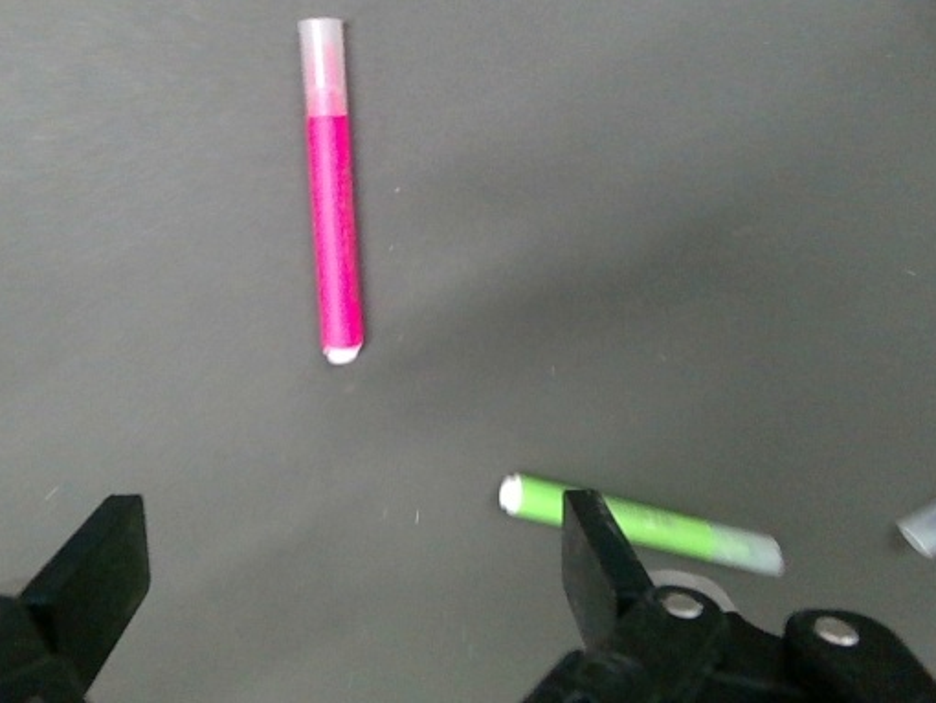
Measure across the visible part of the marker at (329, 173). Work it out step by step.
True span: about 13.6 cm
Edge pixels: (319, 18), (343, 362)
Span in the image = sqrt((343 - 319)^2 + (362 - 18)^2) = 345 px
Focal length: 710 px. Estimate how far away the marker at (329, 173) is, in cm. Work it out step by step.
Distance from the camera = focal length * true span / span in the image = 710 * 13.6 / 345 = 28.0 cm
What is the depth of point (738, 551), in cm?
32.2
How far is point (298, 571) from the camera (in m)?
0.318
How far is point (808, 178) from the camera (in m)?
0.295
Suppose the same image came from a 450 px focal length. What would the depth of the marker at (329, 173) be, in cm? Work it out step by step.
Distance from the camera = focal length * true span / span in the image = 450 * 13.6 / 345 = 17.7 cm
